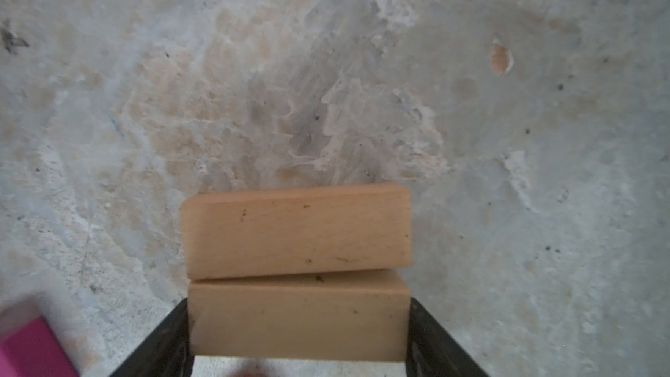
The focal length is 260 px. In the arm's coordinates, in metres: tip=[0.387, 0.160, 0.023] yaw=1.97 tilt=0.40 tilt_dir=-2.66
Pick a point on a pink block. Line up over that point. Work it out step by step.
Pink block: at (26, 354)
Spot straight below the gripper: (295, 313)
Gap right in the picture ≈ -0.097 m
Gap up in the picture ≈ -0.012 m
Picture right, in the arm's axes = (cos(yaw), sin(yaw)) = (cos(1.97), sin(1.97)) = (-0.389, 0.921)
Picture up, in the arm's axes = (-sin(yaw), cos(yaw)) = (-0.921, -0.389)
Move = gap right × picture right + gap up × picture up = -0.097 × (-0.389, 0.921) + (-0.012) × (-0.921, -0.389) = (0.049, -0.085) m
Target = tip + move = (0.387, 0.160) + (0.049, -0.085) = (0.436, 0.075) m
Distance to move = √(0.049² + (-0.085)²) = 0.098 m
Lined up before moving (within 0.02 m)? 0.098 ≥ 0.02, so no
